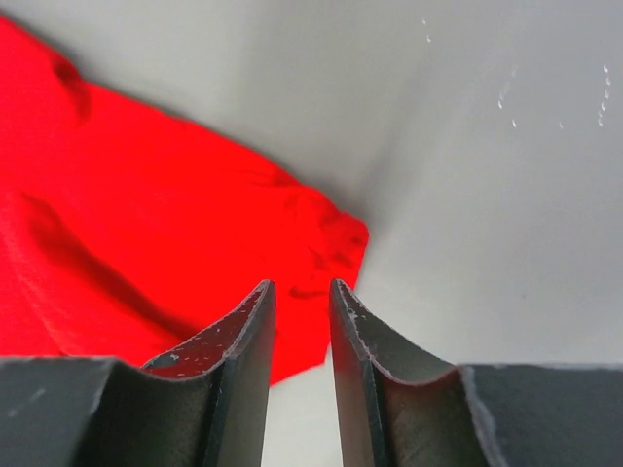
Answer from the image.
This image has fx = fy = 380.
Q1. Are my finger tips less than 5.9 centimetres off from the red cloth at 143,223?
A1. No.

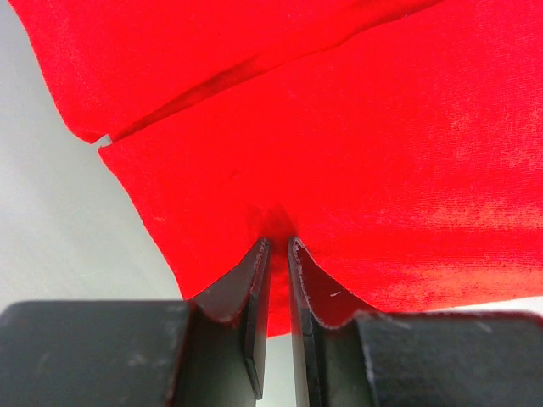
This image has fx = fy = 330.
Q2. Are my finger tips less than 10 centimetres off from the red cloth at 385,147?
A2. Yes.

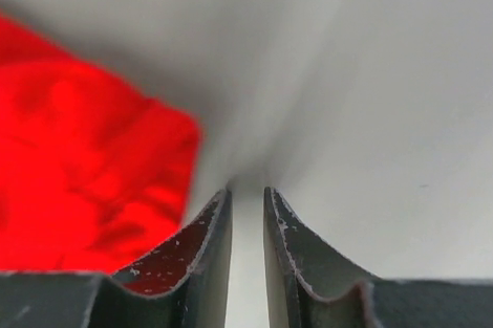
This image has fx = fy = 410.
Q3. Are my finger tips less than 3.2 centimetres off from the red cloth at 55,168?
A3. No.

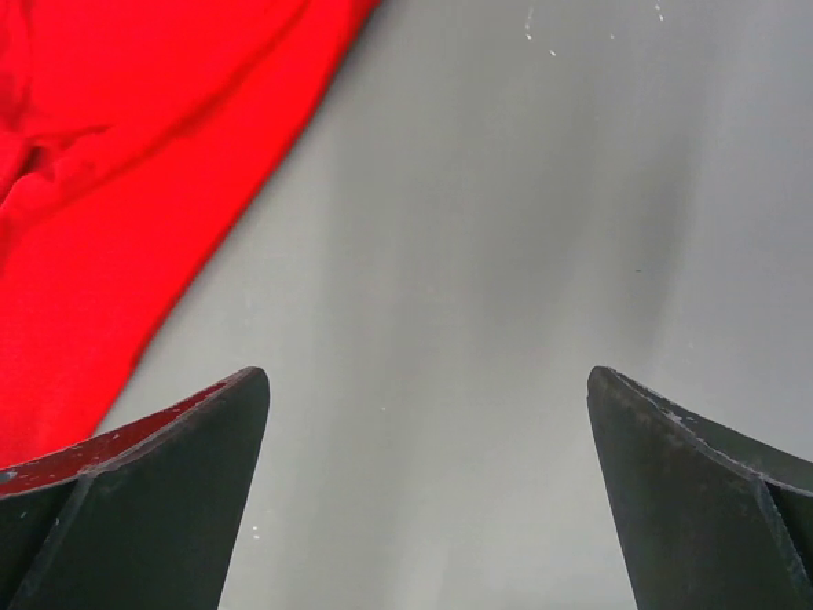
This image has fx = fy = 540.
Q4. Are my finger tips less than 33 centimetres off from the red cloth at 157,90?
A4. Yes.

